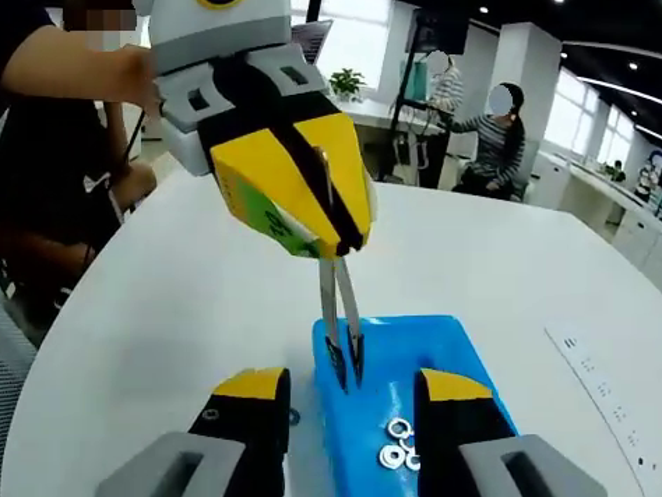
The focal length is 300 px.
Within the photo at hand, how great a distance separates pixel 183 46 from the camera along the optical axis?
0.357ft

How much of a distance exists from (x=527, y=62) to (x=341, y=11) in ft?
8.56

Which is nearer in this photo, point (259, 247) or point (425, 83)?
point (259, 247)

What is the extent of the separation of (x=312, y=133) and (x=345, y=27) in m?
4.37

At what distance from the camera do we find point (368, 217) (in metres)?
0.08

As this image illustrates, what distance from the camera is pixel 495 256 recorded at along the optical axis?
43.5cm

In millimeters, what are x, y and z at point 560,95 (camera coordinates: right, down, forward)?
(3811, -2574, 3309)

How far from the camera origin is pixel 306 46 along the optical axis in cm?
61.3

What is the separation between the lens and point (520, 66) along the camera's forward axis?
265.2 cm

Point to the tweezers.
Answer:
[333, 306]

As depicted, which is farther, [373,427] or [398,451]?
[373,427]

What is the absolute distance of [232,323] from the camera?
263 mm

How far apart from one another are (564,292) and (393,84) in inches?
163.84

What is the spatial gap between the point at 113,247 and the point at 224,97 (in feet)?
1.08

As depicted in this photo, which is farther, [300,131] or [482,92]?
[482,92]

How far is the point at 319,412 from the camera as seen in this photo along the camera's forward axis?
20.0 cm

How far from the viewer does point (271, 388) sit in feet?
0.29

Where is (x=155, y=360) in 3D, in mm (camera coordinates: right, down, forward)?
(-152, 97, 208)
